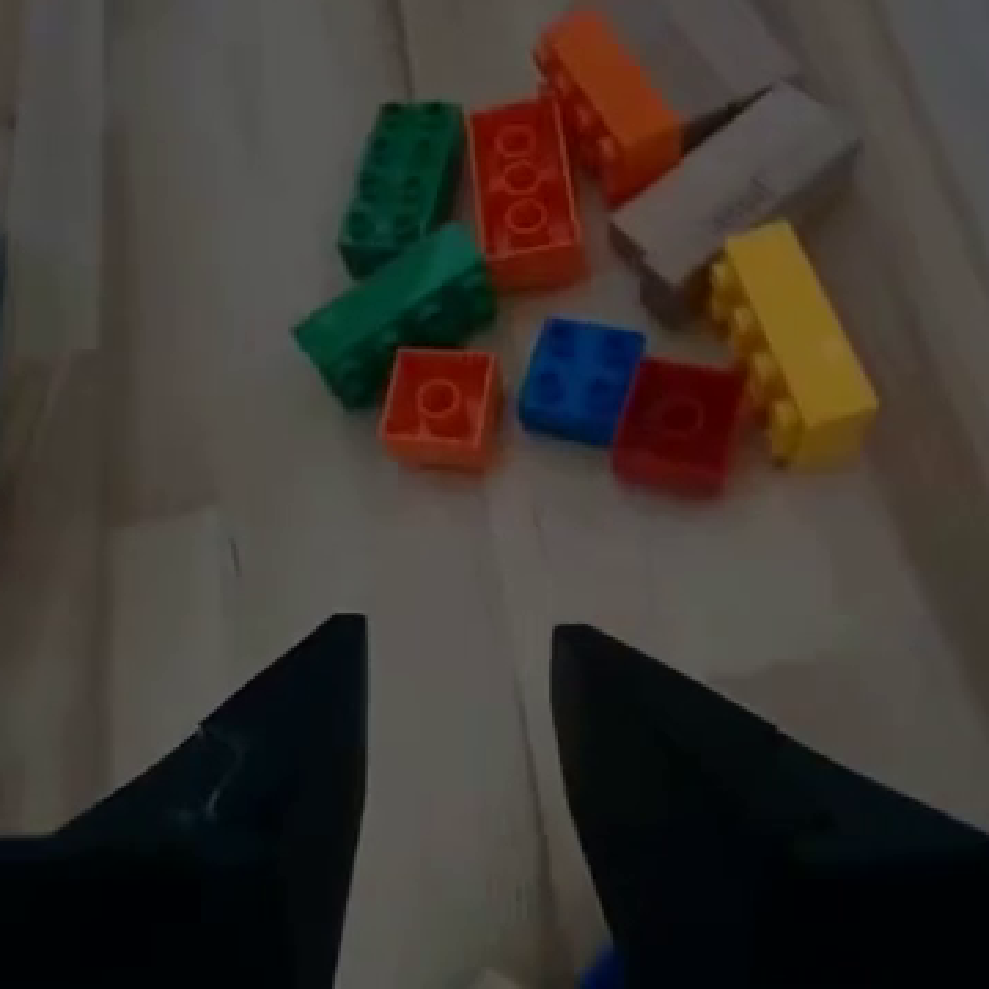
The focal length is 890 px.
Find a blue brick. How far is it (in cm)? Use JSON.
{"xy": [586, 353], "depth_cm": 27.2}
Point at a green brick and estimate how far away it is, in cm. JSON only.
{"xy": [421, 303], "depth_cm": 28.2}
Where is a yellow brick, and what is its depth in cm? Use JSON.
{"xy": [770, 306], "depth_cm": 25.0}
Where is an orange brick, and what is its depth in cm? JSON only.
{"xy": [624, 122], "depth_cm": 28.6}
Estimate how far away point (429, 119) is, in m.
0.32
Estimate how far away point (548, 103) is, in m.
0.31
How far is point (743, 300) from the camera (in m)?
0.26
